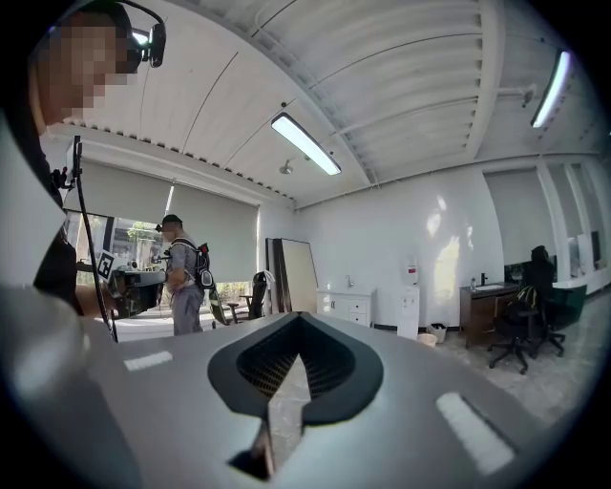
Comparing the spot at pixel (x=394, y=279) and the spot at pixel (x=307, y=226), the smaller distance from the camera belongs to the spot at pixel (x=394, y=279).
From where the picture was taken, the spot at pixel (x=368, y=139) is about 169 cm away.
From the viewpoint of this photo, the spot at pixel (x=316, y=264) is 335 cm away.
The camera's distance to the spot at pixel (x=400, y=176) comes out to 218 cm.
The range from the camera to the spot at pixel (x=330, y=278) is 308 cm.
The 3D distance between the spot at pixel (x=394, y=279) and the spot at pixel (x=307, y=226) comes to 229 cm.
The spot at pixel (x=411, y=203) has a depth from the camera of 218 cm.
